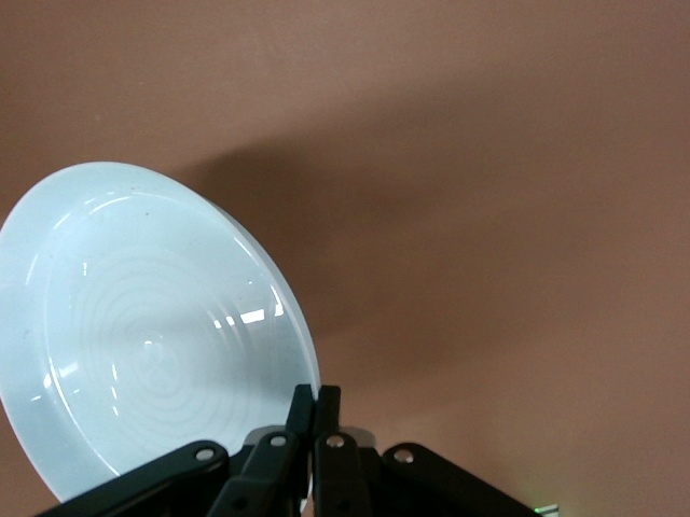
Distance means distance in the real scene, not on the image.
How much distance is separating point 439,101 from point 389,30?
0.069 meters

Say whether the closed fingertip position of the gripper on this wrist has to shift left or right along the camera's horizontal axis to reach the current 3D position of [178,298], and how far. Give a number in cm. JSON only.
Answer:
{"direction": "left", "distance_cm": 6.2}

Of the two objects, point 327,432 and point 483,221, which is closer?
point 327,432

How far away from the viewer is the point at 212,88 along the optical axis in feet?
1.109

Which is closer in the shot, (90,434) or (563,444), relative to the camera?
(90,434)

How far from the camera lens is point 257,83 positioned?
33.8cm

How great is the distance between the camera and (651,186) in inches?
15.37

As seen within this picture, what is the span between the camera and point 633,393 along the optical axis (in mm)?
488

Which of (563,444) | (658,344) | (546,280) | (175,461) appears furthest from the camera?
(563,444)

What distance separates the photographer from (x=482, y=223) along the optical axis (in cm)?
39.5

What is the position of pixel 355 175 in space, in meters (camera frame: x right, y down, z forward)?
(0.007, -0.076, 0.371)

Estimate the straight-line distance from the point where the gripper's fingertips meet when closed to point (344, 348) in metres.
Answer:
0.279

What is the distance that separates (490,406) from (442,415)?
5.6 centimetres

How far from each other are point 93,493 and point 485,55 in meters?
0.372

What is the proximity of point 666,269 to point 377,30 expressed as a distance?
373 millimetres

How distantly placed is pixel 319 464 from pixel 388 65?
0.316 meters

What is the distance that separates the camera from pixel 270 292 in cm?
16.5

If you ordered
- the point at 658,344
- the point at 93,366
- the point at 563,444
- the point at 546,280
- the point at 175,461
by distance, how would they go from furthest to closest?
the point at 563,444
the point at 658,344
the point at 546,280
the point at 93,366
the point at 175,461

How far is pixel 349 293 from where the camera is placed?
416 mm

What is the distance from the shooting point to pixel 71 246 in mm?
181

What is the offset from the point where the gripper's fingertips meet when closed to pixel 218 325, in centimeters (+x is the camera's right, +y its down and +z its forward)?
(-4.4, -3.2, 1.4)

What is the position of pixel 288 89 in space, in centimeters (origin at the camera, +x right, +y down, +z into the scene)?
(-4.9, -14.0, 34.1)

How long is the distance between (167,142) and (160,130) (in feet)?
0.036

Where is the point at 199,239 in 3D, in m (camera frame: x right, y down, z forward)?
(-0.059, -0.008, 0.167)

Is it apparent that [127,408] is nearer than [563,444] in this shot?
Yes

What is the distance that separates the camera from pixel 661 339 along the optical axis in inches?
18.11

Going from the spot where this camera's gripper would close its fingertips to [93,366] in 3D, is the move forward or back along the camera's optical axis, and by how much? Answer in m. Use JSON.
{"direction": "forward", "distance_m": 0.034}
